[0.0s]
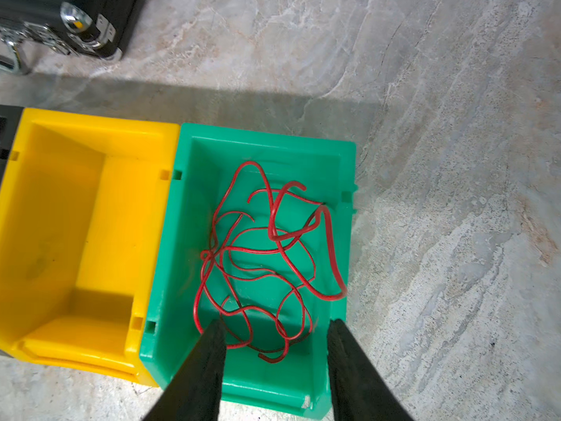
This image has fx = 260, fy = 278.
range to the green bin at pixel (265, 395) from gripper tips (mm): 125
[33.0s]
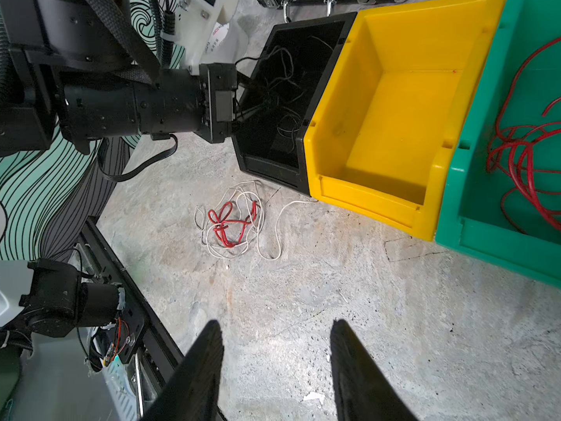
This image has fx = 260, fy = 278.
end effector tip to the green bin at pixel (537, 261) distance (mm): 180
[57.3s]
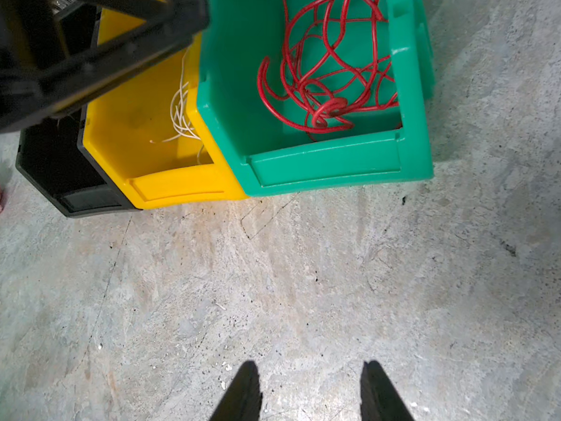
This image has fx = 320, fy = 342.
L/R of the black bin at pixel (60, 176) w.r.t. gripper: left
